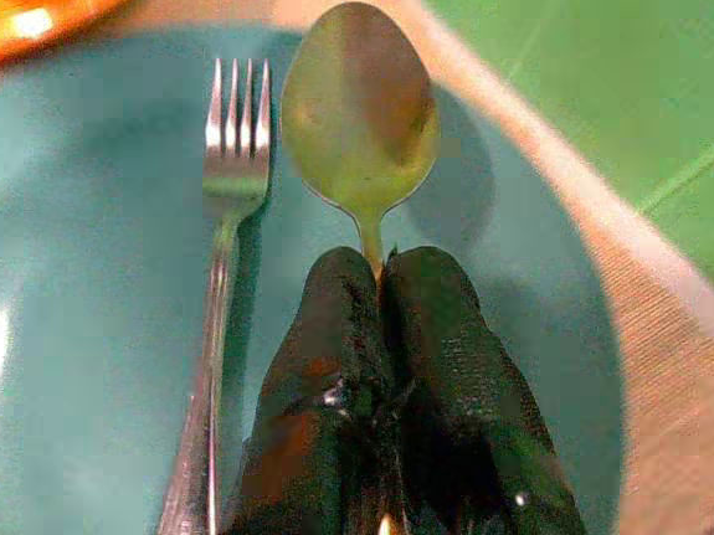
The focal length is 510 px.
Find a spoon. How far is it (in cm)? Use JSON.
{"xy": [361, 112], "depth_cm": 12.1}
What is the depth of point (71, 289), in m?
0.15
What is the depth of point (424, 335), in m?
0.07
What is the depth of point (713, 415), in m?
0.16
